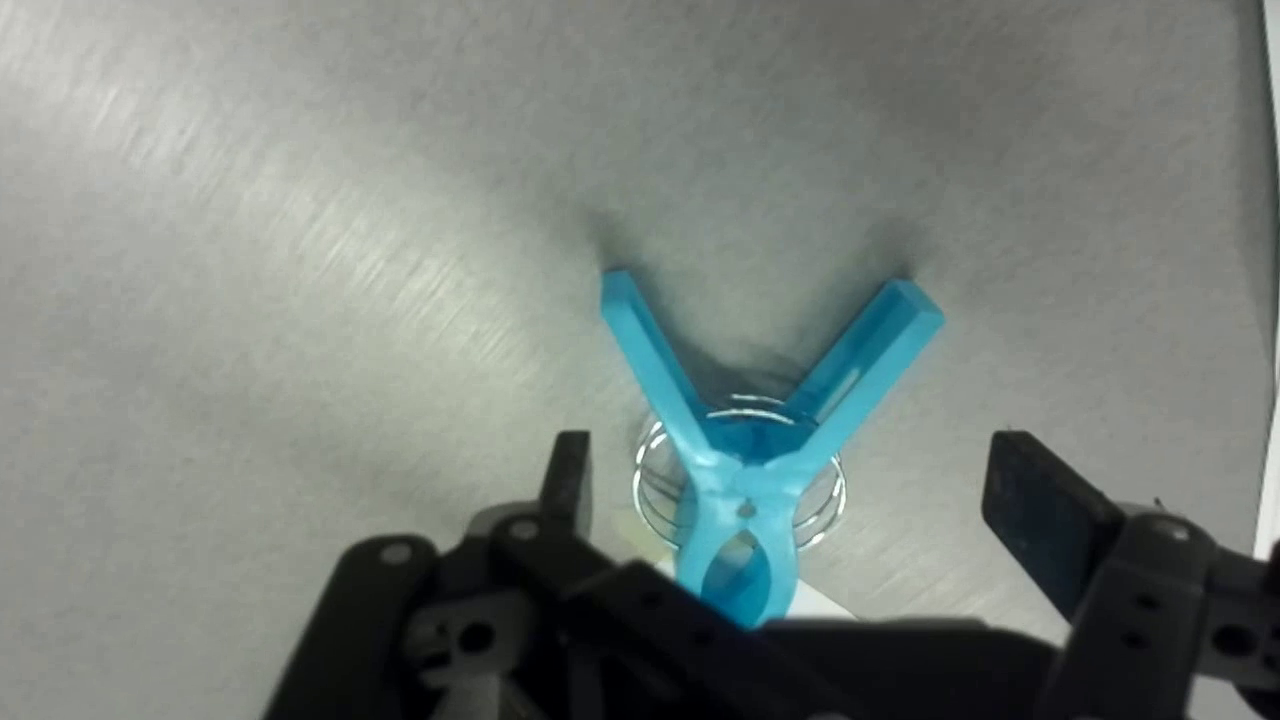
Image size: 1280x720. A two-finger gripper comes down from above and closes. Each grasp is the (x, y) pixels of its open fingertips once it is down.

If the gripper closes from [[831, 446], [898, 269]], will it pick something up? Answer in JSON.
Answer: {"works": false, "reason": "finger_hits_object"}

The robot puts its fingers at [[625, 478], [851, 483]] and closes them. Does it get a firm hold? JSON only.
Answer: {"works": true}

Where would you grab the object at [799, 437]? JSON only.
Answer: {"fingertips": [[582, 441], [905, 455]]}

